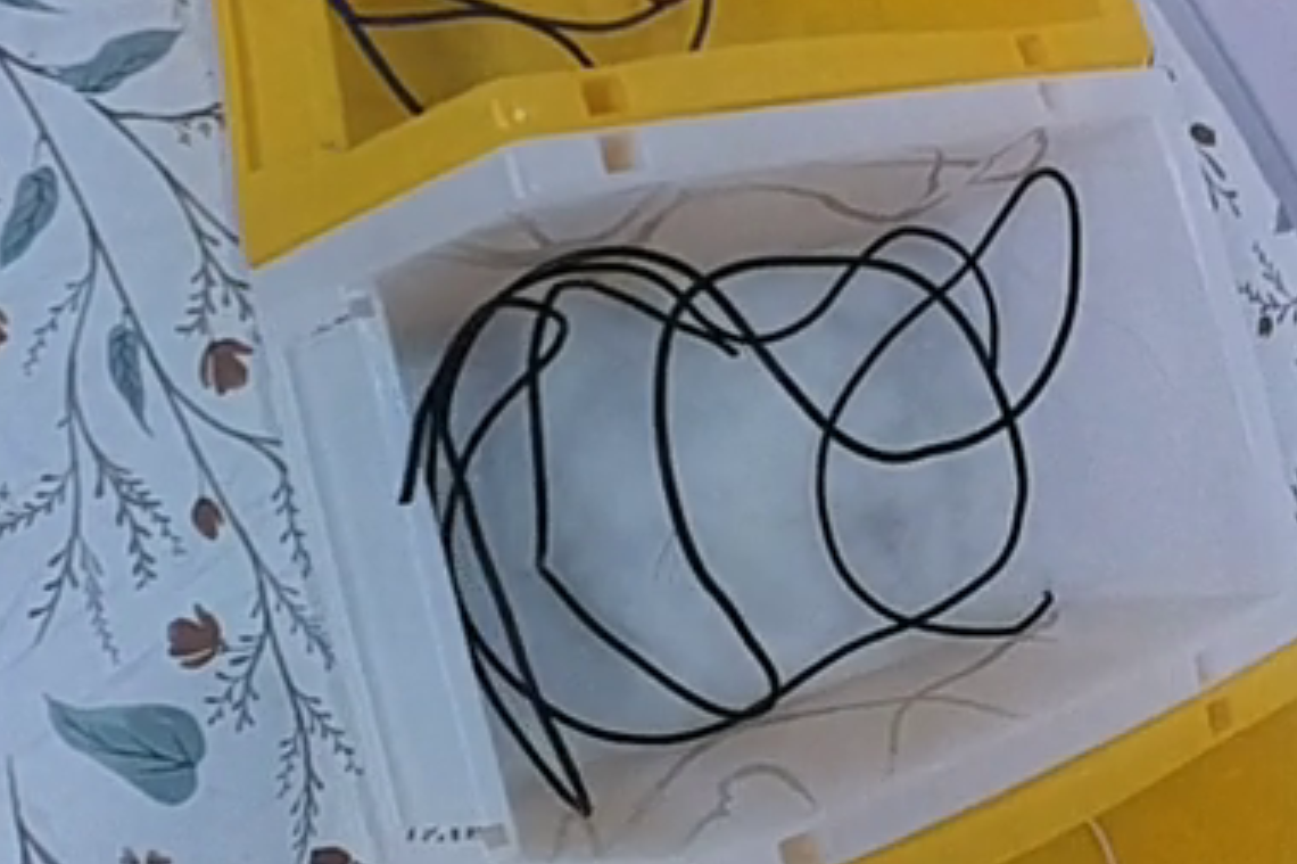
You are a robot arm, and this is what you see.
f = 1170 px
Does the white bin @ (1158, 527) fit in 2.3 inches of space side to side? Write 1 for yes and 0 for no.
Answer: 0
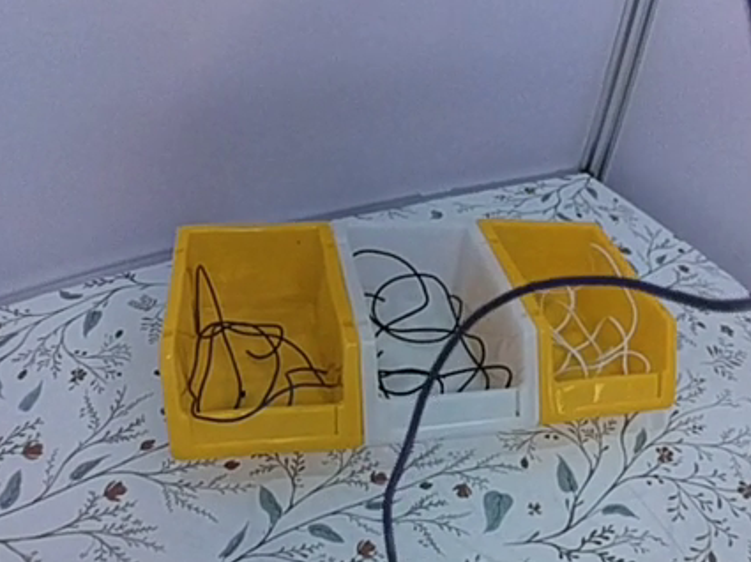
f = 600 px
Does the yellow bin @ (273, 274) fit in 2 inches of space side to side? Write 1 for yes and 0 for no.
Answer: 0
